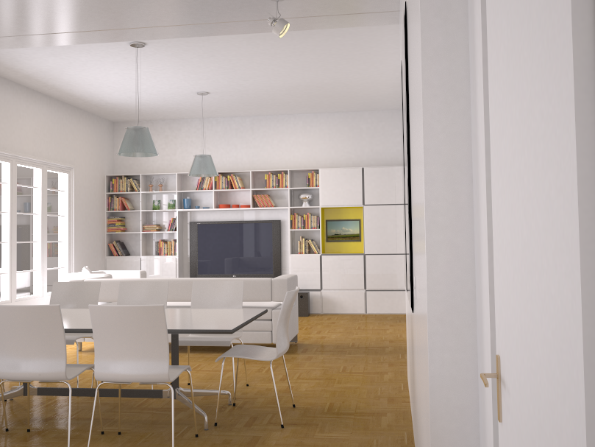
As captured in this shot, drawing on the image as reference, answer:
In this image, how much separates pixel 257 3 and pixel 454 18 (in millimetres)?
3632

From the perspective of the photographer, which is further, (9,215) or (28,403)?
(9,215)

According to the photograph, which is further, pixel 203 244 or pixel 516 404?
pixel 203 244

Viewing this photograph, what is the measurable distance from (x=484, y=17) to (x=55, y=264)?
30.9 ft

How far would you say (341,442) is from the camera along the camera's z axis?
4.20 meters

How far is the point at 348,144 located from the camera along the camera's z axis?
11.5 m

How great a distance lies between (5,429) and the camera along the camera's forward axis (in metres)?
4.55

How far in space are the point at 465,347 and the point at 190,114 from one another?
9853mm

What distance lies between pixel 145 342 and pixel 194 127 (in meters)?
8.38

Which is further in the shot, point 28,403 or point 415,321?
point 28,403

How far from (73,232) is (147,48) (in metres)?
4.14

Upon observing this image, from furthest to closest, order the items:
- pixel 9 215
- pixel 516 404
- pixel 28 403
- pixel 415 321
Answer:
pixel 9 215 > pixel 28 403 > pixel 415 321 > pixel 516 404

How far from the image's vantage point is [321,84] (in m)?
9.34

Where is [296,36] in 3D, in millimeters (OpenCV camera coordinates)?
(-16, -2042, 7078)

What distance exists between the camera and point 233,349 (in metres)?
4.88

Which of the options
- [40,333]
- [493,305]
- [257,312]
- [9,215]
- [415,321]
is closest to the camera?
[493,305]

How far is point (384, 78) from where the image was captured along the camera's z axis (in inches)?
356

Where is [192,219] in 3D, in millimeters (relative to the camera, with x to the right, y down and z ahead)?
(-1898, -68, 11762)

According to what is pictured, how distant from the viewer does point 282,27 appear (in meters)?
5.29

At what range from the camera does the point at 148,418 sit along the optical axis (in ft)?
15.8

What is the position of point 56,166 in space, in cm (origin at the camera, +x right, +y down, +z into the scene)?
(-370, -88, 999)

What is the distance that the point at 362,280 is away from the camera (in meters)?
11.0

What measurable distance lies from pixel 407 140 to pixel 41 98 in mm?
7386
